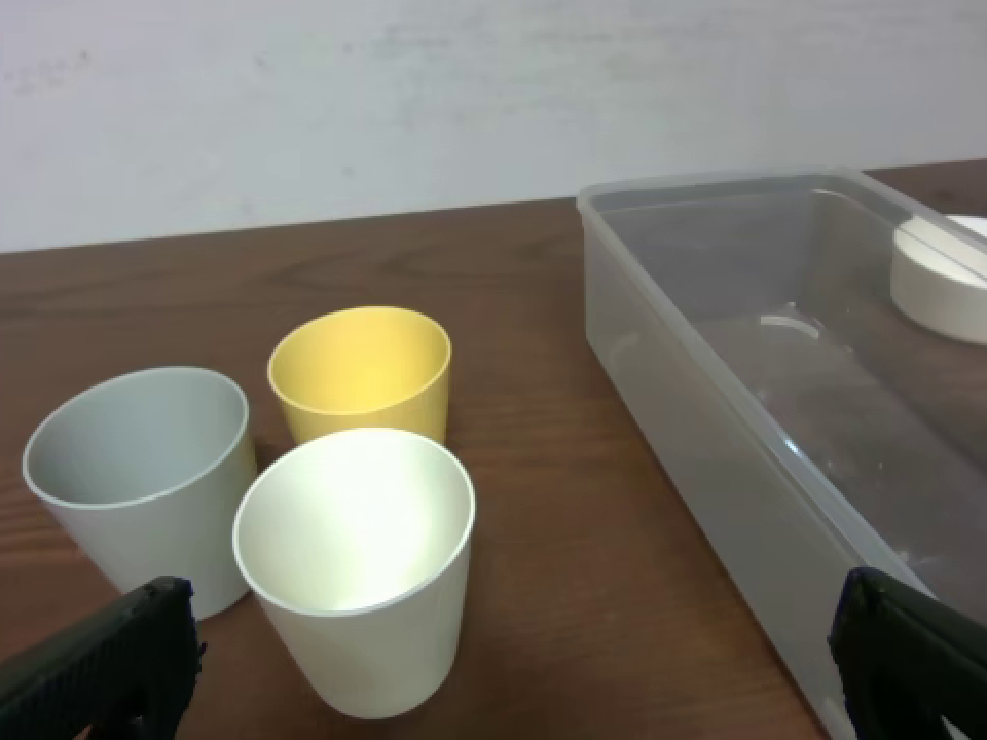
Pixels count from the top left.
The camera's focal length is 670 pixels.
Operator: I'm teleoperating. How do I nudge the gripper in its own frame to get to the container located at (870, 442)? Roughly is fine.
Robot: In the gripper's frame, the offset from the fingertips to the container located at (870, 442) is 20 cm right, 12 cm down and 23 cm forward.
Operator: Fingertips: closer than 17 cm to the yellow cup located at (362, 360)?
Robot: No.
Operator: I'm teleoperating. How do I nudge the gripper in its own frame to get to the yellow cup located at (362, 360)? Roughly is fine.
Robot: You'd move 7 cm left, 6 cm down and 22 cm forward.
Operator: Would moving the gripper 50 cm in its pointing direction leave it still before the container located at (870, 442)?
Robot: No.
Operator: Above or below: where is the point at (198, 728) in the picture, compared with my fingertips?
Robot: The point at (198, 728) appears below the fingertips in the picture.
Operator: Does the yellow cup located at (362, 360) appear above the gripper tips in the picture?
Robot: Yes.
